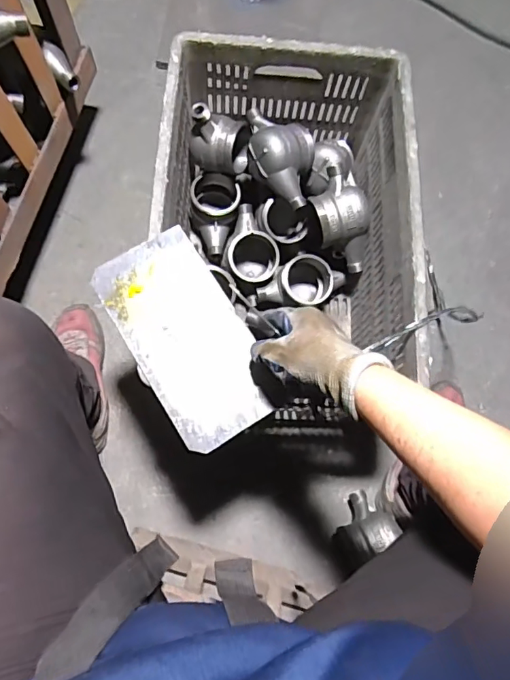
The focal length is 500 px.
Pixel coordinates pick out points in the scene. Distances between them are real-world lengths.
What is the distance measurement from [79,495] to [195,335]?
0.713ft

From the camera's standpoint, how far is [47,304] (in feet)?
2.636

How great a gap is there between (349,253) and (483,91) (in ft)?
1.494

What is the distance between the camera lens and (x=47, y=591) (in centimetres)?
34.1

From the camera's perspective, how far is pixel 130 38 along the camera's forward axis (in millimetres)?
938

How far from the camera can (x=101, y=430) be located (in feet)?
2.379

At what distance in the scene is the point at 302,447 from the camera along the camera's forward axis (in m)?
0.782

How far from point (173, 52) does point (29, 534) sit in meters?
0.580

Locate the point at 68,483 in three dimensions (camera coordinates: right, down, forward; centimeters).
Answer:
(-13.7, 10.5, 36.4)

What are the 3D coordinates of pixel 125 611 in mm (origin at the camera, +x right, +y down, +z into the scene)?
(-89, 186, 340)

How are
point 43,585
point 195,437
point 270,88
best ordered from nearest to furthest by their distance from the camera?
point 43,585 → point 195,437 → point 270,88

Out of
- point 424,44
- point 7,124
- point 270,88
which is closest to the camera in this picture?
point 7,124

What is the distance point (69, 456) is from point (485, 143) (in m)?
0.909

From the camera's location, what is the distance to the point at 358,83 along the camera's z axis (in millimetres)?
696

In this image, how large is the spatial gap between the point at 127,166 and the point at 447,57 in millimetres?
615

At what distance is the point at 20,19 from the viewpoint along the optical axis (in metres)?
0.552

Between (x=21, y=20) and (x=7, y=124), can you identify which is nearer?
(x=21, y=20)

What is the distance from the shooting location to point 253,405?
0.518 meters

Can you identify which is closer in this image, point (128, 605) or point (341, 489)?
point (128, 605)

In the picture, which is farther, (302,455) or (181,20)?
(181,20)

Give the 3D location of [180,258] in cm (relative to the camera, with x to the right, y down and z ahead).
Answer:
(-8.4, -9.2, 56.2)

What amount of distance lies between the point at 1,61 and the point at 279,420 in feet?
2.035

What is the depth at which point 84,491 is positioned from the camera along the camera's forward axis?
37.4 centimetres
